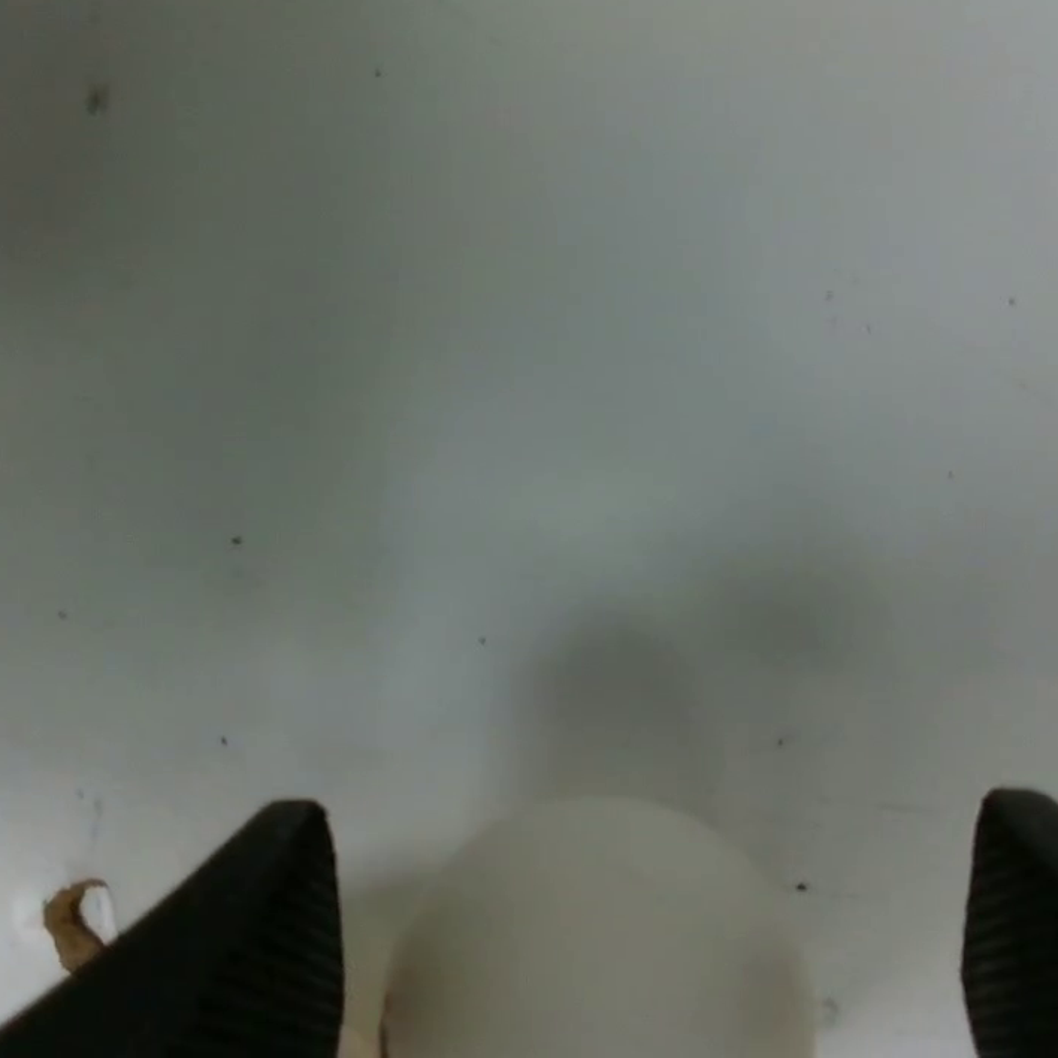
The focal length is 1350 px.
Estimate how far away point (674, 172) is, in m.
0.144
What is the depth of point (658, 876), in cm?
14.7
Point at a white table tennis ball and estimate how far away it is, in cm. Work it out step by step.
Location: (598, 943)
Endpoints: (408, 928), (789, 928)
Span in pixels = 789 − 408 = 381 px
Physical span ≈ 4.1 cm
Depth = focal length × physical span / span in pixels = 1350 × 4.1 / 381 = 14.5 cm
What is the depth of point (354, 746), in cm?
14.5
